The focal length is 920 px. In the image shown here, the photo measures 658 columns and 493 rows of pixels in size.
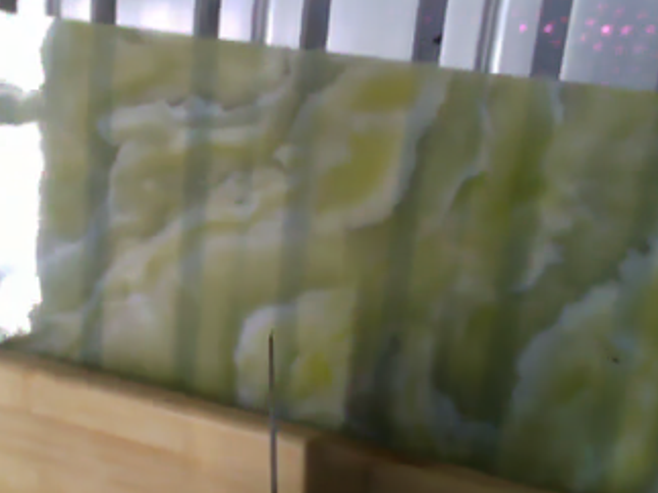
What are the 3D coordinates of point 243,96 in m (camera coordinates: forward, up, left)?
(0.332, 0.054, 0.031)

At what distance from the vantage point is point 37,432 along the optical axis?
359mm

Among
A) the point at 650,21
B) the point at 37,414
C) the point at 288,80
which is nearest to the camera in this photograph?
the point at 650,21

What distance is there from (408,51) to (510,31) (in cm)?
3.4

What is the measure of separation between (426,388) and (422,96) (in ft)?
0.35

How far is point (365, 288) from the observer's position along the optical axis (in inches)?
13.32

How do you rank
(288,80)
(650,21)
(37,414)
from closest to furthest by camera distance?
(650,21), (288,80), (37,414)

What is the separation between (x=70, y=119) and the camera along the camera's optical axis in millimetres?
348

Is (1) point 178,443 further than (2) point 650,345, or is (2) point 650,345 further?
(1) point 178,443

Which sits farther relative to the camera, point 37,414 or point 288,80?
point 37,414

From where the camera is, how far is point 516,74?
31.3 cm

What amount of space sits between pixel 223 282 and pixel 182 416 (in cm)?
5.3

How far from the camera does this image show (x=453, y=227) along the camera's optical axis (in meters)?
0.33

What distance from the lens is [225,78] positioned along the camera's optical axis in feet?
1.09

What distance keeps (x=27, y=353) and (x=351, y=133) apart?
0.16m

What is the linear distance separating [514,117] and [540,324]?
0.241ft

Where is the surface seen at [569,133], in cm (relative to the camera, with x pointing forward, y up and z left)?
(31.3, 3.8, -8.0)

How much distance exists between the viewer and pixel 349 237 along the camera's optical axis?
33.6cm

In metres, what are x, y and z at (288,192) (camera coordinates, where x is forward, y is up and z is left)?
(0.337, 0.020, 0.015)

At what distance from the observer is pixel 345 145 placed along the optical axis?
1.079 ft

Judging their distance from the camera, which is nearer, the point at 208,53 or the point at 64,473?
the point at 208,53

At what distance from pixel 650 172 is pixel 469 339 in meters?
0.08

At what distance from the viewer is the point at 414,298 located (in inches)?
13.20
